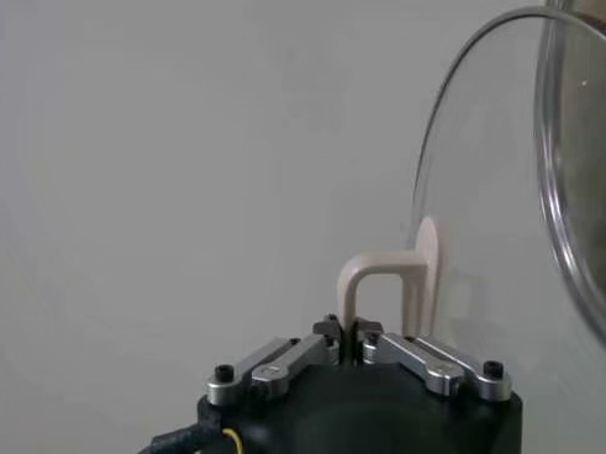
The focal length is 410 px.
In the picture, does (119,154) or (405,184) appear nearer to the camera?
(405,184)

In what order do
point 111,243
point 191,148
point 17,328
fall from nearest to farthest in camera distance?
point 191,148 < point 111,243 < point 17,328

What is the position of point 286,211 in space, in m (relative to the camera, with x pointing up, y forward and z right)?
(0.021, 0.544, -0.021)

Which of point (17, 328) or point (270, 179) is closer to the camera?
point (270, 179)

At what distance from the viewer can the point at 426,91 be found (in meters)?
0.493

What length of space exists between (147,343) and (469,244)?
47.4 cm

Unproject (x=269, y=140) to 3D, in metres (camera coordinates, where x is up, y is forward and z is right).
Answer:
(0.115, 0.540, -0.043)

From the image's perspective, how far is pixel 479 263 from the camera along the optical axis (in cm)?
48.1

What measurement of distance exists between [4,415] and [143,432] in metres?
0.244

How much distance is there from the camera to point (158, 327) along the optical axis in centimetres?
60.0

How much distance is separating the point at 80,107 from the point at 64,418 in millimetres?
476

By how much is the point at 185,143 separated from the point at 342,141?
0.710ft

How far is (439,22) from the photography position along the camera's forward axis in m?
0.482

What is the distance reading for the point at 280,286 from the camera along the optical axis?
21.87 inches

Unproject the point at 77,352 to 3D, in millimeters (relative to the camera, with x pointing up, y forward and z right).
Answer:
(-191, 632, -344)

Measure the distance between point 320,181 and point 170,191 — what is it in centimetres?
21.2

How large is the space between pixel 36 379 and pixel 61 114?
41.0 cm

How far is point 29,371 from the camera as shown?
0.652 meters

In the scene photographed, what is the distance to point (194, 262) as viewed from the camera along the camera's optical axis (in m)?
0.579

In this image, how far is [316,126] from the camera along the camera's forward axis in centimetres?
52.5

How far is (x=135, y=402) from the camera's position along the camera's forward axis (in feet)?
2.030

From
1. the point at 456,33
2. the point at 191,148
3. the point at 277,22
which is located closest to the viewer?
the point at 456,33

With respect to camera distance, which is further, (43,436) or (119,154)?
(43,436)
